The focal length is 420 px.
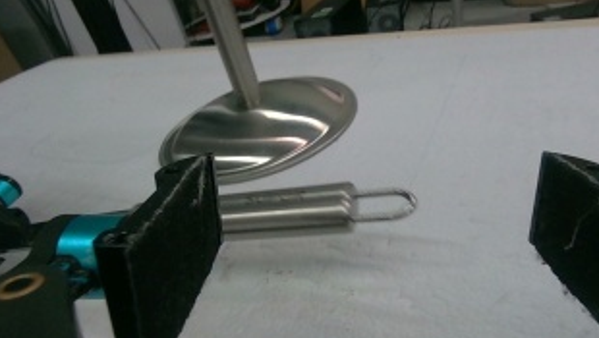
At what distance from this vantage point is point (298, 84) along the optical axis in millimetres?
327

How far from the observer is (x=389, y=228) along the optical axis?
18.6 centimetres

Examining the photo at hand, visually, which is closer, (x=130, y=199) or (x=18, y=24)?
(x=130, y=199)

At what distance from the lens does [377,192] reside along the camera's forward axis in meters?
0.198

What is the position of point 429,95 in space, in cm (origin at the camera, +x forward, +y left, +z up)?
(27.8, -8.9, 5.0)

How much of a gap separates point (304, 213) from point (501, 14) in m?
2.309

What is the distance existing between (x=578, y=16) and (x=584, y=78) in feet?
6.392

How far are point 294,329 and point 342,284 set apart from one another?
0.084ft

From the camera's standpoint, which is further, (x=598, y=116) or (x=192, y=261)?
(x=598, y=116)

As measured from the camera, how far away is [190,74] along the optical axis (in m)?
0.454

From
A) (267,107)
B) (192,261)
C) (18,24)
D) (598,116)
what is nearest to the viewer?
(192,261)

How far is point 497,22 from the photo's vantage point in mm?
1978

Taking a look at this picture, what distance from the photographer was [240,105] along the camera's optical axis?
11.87 inches

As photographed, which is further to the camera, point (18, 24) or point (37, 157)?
point (18, 24)

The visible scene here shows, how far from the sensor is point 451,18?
1.804 meters

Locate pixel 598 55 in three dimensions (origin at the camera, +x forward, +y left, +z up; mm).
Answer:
(265, -201, 77)

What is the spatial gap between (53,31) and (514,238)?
4.729ft

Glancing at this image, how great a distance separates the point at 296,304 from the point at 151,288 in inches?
4.06

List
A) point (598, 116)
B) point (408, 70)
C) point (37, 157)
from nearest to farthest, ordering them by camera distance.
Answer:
point (598, 116)
point (408, 70)
point (37, 157)

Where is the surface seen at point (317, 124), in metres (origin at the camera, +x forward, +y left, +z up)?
(0.273, -0.012, 0.029)

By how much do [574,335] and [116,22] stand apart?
4.100ft

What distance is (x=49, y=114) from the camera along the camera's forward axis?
18.15 inches

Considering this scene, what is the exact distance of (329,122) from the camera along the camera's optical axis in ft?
0.897
